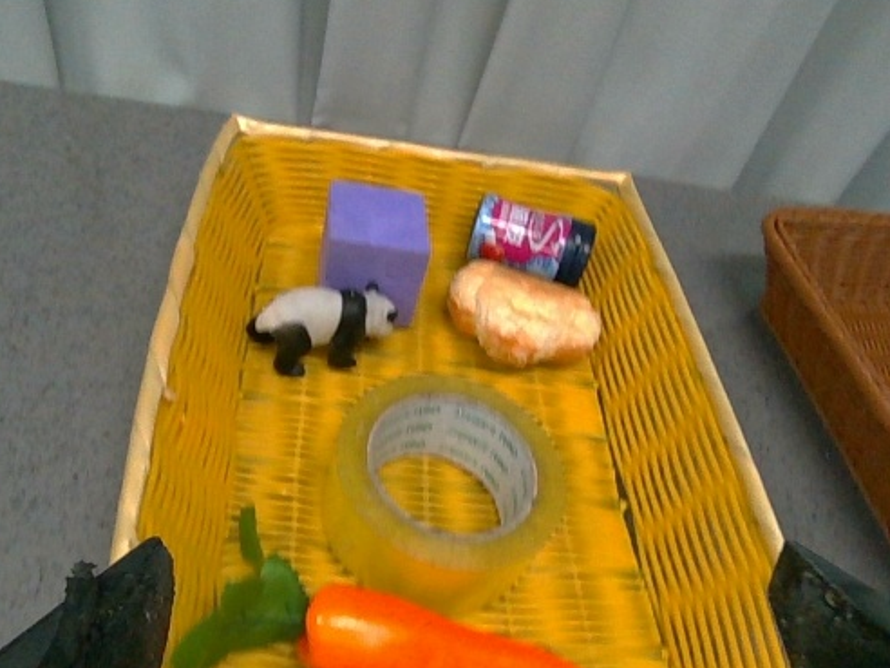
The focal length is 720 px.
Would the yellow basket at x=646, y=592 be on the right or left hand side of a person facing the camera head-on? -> left
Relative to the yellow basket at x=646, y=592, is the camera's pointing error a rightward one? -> no
